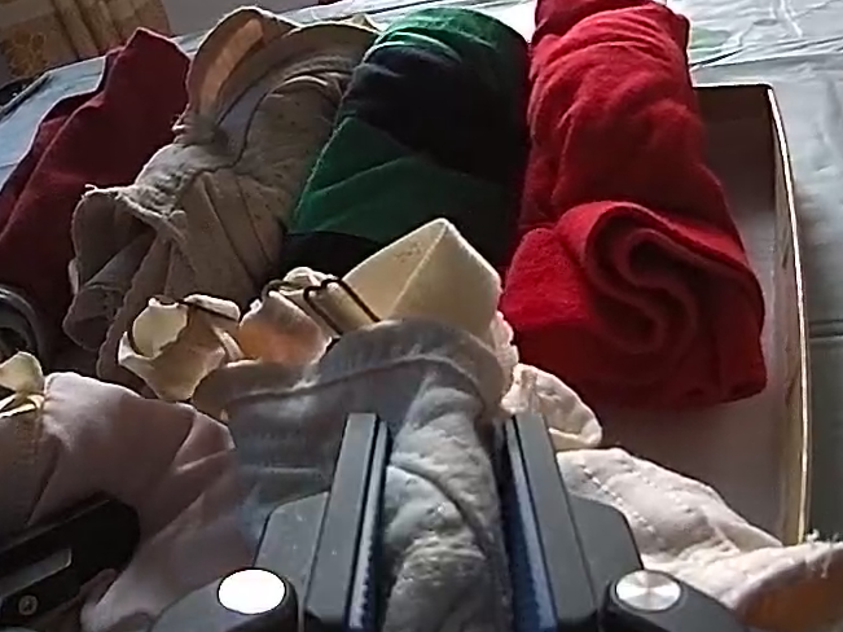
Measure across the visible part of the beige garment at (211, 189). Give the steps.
True size ≈ 14.8 cm
Opposite edges: (85, 351), (344, 21)
Apparent size = √((344 - 85)² + (351 - 21)²) = 420 px
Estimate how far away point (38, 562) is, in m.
0.144
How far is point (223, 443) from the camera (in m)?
0.141
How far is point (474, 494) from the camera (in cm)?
10.6
